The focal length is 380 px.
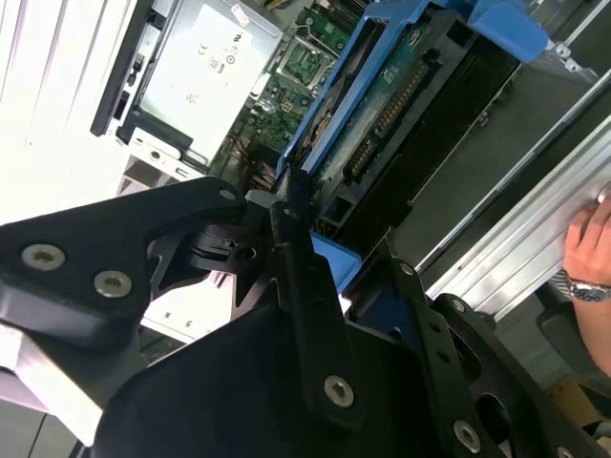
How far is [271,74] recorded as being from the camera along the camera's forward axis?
440 mm

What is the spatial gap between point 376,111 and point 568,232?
563 millimetres

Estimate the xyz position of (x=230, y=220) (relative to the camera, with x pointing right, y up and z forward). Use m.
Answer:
(-0.022, 0.002, 0.112)

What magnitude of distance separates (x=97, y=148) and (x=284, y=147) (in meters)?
0.257

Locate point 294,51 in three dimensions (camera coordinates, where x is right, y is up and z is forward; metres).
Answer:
(-0.011, 0.200, 0.430)

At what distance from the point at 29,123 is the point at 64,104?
6.1cm

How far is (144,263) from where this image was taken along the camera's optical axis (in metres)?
0.077

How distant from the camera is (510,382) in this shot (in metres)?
0.098

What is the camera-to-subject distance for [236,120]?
339 millimetres

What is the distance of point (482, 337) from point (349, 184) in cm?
6.3

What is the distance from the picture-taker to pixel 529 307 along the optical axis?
1773mm

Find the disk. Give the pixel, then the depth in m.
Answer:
(401, 105), 0.120 m

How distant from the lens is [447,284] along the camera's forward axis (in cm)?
62.5

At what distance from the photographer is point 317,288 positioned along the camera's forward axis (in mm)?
89

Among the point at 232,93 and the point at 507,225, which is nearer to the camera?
the point at 232,93

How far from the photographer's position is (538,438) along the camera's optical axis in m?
0.083

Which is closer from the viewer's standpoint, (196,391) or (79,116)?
(196,391)
